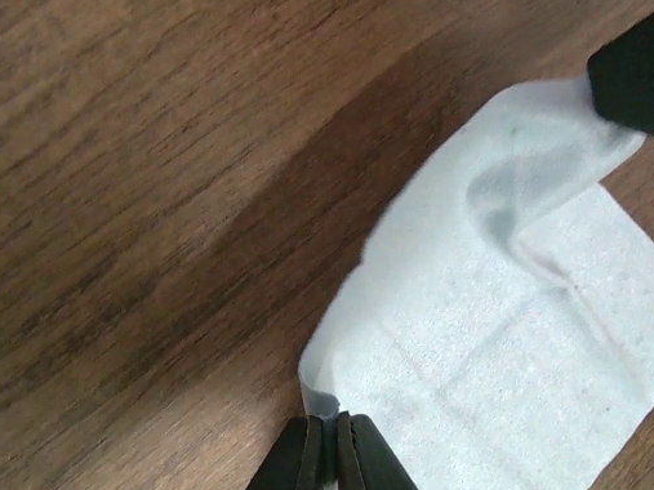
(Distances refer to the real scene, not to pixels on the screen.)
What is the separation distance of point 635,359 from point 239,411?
128 mm

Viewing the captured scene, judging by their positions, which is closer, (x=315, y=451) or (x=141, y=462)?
(x=315, y=451)

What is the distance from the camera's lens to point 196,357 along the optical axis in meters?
0.121

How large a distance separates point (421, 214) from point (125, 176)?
0.238 ft

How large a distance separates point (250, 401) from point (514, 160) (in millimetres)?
94

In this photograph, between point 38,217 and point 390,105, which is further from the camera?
point 390,105

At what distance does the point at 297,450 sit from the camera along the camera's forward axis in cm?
7.5

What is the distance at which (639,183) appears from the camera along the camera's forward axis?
6.21 inches

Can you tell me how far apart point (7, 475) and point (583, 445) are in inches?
6.39

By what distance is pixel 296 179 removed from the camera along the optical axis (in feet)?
0.409

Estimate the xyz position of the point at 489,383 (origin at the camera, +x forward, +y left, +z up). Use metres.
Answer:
(0.147, -0.048, -0.041)

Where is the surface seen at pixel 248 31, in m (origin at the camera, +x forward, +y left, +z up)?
(0.119, 0.018, 0.050)

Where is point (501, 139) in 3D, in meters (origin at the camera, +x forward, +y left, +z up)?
(0.135, -0.046, 0.028)

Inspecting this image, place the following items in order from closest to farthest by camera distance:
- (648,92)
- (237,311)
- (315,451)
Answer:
1. (315,451)
2. (648,92)
3. (237,311)

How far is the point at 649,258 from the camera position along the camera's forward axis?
16.1 centimetres

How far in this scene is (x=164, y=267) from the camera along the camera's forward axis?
117 millimetres

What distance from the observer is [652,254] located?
0.527 ft

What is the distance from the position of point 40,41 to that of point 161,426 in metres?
0.089

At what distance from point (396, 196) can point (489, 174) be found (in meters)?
0.026

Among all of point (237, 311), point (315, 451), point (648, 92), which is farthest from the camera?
point (237, 311)

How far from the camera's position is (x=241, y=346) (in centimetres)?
12.4

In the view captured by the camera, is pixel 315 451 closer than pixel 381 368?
Yes

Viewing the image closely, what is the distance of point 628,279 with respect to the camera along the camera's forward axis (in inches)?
6.25
